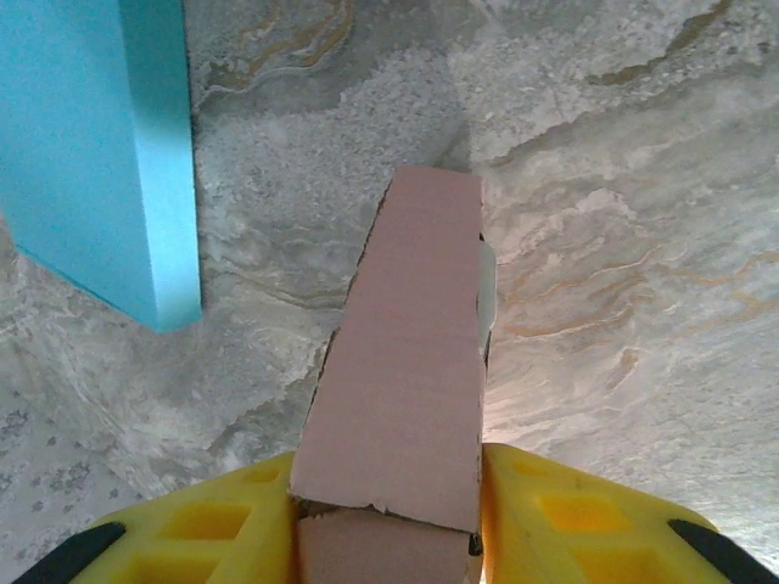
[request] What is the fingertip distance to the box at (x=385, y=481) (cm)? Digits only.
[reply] 2.2
